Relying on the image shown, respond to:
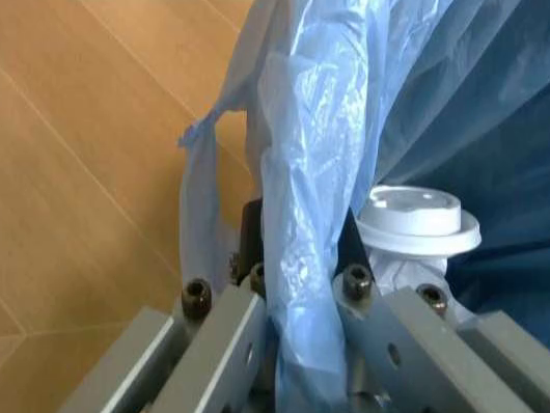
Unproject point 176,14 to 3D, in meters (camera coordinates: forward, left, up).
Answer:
(0.533, 0.160, 0.234)

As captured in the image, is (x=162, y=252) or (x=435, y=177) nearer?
(x=435, y=177)

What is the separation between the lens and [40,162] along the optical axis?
406 mm

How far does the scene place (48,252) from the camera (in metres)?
0.370

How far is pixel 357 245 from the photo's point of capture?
0.106 meters

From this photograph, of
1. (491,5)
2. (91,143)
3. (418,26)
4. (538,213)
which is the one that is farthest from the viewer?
(91,143)

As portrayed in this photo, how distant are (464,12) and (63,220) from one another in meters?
0.413

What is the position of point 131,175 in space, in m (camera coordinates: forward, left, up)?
(0.417, 0.182, 0.029)

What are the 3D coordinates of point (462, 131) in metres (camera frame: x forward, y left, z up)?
(0.211, -0.115, 0.035)

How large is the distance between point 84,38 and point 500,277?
21.96 inches

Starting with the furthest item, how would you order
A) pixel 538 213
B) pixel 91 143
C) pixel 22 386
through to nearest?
pixel 91 143 > pixel 22 386 > pixel 538 213

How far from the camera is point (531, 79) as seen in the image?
7.14 inches

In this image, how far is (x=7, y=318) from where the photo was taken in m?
0.342

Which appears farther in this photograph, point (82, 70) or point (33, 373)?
point (82, 70)

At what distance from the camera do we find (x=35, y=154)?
0.410 metres

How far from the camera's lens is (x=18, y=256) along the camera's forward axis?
1.192 ft

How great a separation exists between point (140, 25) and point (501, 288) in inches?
20.70

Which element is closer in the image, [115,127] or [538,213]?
[538,213]

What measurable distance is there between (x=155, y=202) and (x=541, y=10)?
1.227 ft

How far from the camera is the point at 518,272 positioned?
0.755ft

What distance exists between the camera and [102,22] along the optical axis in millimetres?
505

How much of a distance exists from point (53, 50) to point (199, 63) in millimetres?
212

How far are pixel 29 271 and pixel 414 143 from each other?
396mm
